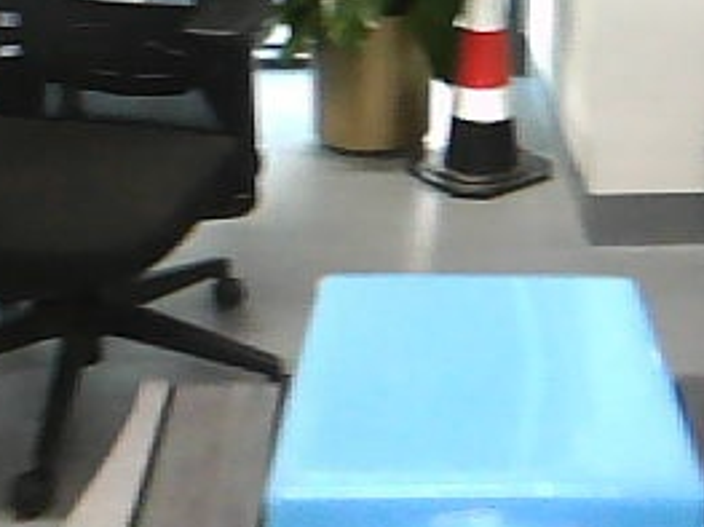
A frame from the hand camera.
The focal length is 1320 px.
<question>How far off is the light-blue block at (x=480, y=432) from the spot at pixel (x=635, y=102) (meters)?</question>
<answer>2.35</answer>
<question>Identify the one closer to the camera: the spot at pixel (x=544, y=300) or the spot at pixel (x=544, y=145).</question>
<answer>spot at pixel (x=544, y=300)</answer>
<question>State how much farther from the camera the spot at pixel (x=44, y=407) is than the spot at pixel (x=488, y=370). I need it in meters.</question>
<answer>1.83</answer>
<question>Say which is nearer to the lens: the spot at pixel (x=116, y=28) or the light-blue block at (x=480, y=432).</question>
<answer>light-blue block at (x=480, y=432)</answer>
